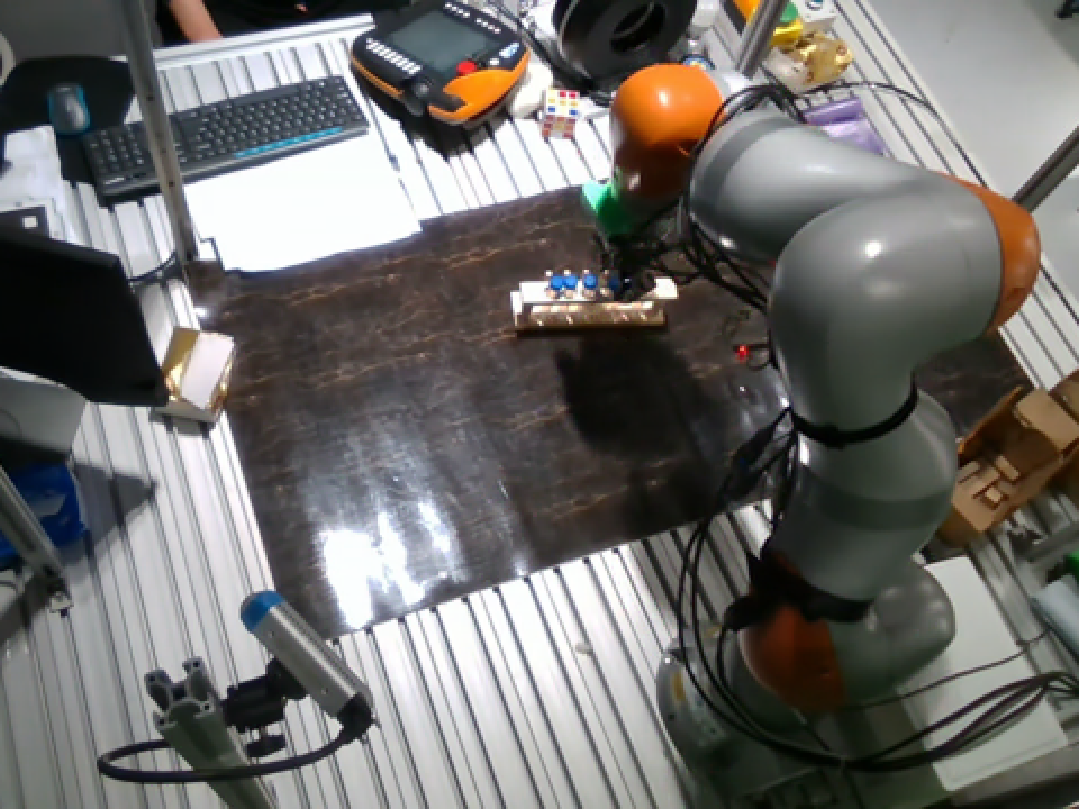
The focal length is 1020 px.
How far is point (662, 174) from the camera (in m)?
1.115
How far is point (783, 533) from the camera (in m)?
0.959
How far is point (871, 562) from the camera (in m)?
0.899
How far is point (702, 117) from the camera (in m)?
1.072
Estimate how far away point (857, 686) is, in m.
0.952
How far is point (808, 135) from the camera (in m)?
0.926
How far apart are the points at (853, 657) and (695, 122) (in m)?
0.556
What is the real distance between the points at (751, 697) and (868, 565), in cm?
18.9
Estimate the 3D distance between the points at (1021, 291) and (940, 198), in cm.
9.6
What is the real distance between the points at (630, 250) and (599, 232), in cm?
12.0
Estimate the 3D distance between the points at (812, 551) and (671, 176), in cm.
43.9
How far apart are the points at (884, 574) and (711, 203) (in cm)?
37.5
